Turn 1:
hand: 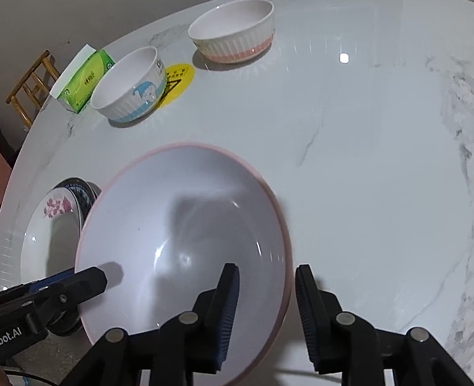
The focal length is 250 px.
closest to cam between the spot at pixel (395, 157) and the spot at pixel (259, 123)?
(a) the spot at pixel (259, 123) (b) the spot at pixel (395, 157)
(b) the spot at pixel (395, 157)

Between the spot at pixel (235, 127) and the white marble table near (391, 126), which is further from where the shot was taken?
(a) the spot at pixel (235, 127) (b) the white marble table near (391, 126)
(a) the spot at pixel (235, 127)

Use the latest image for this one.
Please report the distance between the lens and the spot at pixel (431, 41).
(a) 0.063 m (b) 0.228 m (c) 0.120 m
(b) 0.228 m

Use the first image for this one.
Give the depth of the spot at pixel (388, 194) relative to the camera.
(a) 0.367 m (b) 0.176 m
(b) 0.176 m

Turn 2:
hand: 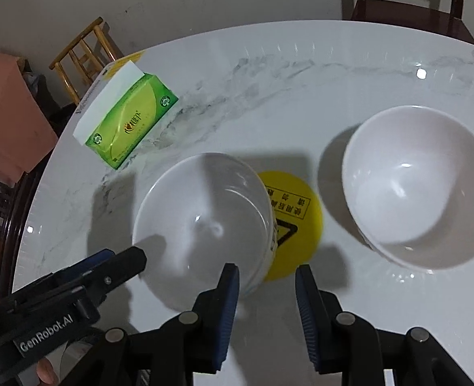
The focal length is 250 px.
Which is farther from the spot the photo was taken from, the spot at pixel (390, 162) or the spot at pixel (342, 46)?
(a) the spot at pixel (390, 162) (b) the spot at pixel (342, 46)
(b) the spot at pixel (342, 46)

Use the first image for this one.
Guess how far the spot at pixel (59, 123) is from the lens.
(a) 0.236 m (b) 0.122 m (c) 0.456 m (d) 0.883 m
(c) 0.456 m

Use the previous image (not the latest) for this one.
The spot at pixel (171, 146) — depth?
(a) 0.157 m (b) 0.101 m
(a) 0.157 m

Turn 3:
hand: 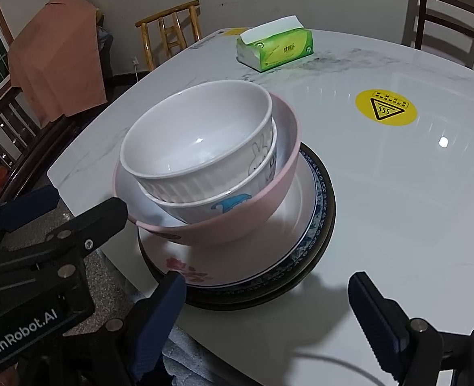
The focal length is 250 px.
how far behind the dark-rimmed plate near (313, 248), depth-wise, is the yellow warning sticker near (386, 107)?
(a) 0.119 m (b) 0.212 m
(a) 0.119 m

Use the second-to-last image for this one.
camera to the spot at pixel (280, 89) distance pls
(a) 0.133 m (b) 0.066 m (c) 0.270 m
(c) 0.270 m

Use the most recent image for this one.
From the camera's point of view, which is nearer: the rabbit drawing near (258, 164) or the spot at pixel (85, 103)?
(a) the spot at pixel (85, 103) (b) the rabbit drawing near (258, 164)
(b) the rabbit drawing near (258, 164)

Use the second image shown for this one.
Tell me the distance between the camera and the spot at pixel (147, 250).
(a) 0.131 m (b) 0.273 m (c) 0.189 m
(c) 0.189 m

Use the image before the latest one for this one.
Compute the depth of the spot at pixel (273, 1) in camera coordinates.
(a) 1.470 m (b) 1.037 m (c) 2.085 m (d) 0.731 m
(d) 0.731 m

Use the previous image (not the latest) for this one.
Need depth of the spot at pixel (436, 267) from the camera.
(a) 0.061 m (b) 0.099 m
(b) 0.099 m

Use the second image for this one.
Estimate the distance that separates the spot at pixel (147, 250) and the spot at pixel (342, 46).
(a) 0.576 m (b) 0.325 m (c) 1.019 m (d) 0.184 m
(b) 0.325 m

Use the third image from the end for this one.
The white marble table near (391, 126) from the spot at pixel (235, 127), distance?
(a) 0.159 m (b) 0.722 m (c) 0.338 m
(a) 0.159 m

